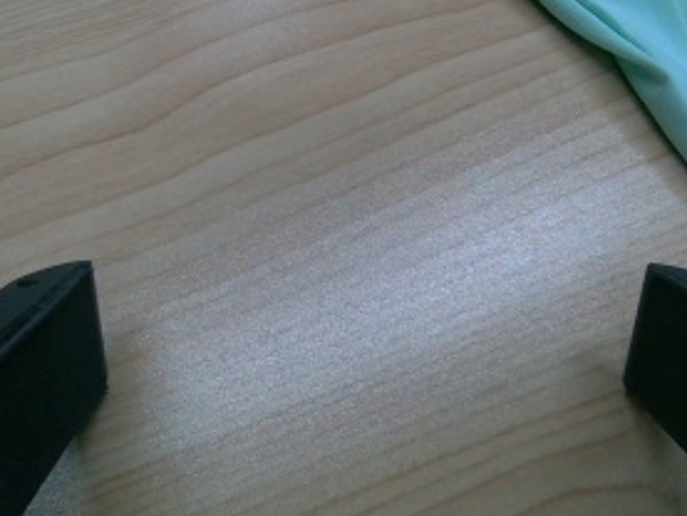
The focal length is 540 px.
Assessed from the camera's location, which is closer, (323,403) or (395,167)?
(323,403)

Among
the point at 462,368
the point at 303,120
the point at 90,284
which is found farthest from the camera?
the point at 303,120

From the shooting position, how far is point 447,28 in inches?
5.40

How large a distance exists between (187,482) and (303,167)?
6.6cm

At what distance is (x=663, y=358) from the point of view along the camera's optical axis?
81 millimetres

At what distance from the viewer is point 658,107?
124 millimetres

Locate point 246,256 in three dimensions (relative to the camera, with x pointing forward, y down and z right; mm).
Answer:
(107, 0, -19)

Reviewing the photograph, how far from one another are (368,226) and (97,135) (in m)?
0.07

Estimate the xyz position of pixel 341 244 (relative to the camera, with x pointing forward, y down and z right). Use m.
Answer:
(0.109, -0.003, -0.001)

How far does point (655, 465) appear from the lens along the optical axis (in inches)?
3.71

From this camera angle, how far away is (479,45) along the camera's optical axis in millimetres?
135

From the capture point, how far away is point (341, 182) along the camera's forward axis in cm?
11.6

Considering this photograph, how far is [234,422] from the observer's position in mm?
94

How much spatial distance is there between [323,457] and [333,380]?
0.043 feet

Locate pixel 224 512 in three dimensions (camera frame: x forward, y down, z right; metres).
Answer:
(0.088, 0.042, -0.020)

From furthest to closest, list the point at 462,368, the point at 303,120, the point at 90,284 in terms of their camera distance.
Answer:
1. the point at 303,120
2. the point at 462,368
3. the point at 90,284

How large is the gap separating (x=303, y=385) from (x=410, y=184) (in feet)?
0.16

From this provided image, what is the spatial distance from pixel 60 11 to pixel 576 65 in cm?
13.2

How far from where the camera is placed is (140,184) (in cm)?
11.3

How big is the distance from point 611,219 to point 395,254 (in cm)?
4.6

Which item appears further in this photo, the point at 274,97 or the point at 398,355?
the point at 274,97

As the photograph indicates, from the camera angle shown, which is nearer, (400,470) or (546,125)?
(400,470)

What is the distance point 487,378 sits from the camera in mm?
99
